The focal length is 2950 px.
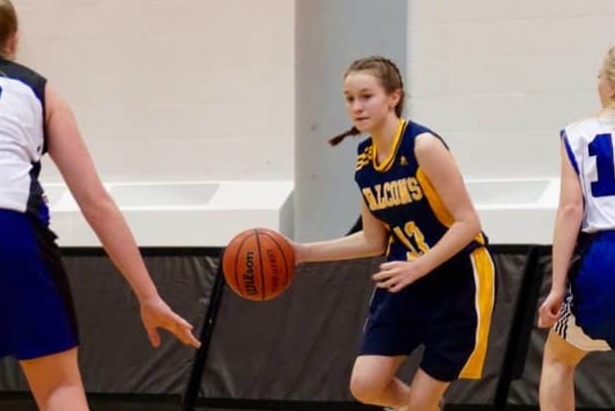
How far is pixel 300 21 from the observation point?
1932cm

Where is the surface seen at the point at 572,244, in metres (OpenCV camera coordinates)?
(0.84, 0.12, 9.37)

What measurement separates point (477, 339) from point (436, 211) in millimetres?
476

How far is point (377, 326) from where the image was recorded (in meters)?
10.5

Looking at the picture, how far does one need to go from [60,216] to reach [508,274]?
19.7ft

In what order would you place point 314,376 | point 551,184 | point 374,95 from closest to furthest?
point 374,95
point 314,376
point 551,184

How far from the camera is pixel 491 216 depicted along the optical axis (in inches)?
734

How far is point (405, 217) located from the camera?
10505mm

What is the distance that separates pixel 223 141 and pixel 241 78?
18.6 inches

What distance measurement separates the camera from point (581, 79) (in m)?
19.2

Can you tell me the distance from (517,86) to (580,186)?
10.2 m

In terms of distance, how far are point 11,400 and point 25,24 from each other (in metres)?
5.60

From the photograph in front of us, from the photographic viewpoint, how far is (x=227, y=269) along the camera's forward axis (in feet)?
36.1

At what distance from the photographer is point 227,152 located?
21184 mm

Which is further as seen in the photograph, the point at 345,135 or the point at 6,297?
the point at 345,135

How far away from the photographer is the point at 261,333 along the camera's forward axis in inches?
651

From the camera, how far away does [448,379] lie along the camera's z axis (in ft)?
34.0

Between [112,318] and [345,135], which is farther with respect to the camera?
[112,318]

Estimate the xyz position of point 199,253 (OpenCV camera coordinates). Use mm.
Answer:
(-623, 275, 17087)

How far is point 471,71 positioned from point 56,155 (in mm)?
12947

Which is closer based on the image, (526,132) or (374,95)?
(374,95)

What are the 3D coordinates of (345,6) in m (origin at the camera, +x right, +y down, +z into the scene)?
(0.24, -1.29, 19.12)

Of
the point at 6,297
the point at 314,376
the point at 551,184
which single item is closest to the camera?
the point at 6,297
